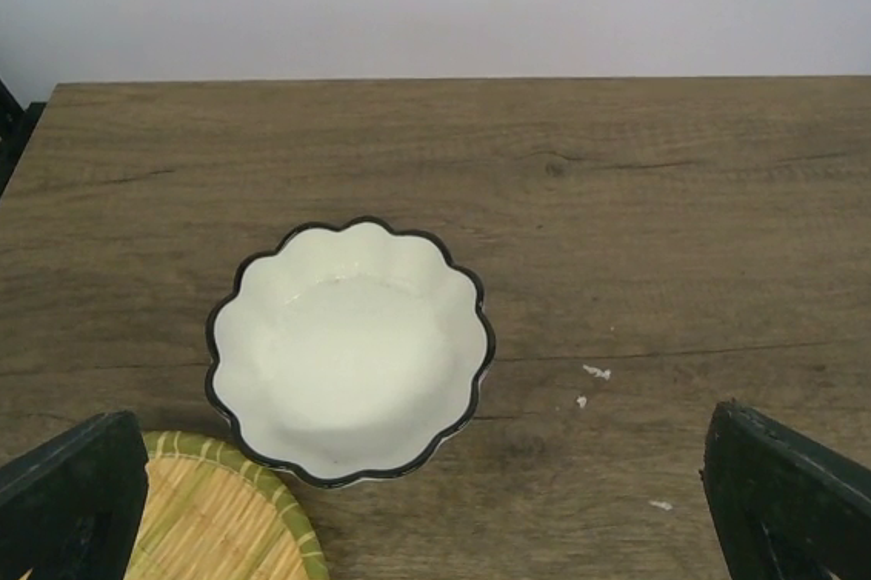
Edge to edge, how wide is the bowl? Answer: 5.4 inches.
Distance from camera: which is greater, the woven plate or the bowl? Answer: The bowl.
